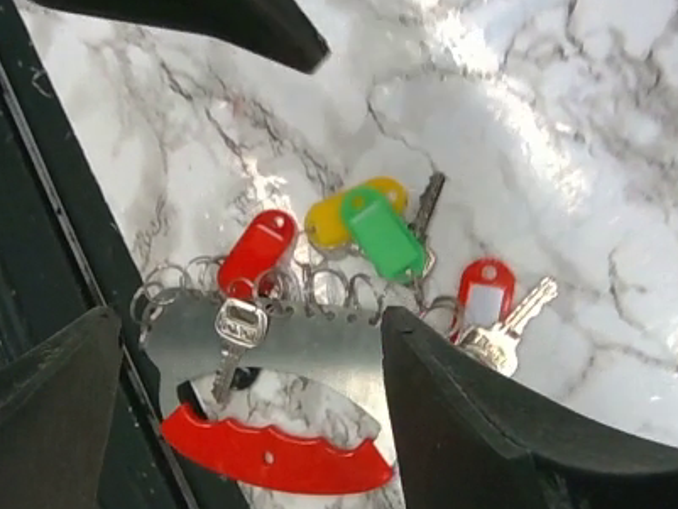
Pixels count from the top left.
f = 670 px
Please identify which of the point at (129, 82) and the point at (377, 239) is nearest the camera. The point at (377, 239).
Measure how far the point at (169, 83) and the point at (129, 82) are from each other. 26 millimetres.
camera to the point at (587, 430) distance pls 82 millimetres.
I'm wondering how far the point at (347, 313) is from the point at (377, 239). 37 millimetres.
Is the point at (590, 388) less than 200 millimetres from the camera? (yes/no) No.
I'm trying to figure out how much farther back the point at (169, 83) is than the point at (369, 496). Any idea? 46 millimetres.
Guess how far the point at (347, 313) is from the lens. 307 millimetres.
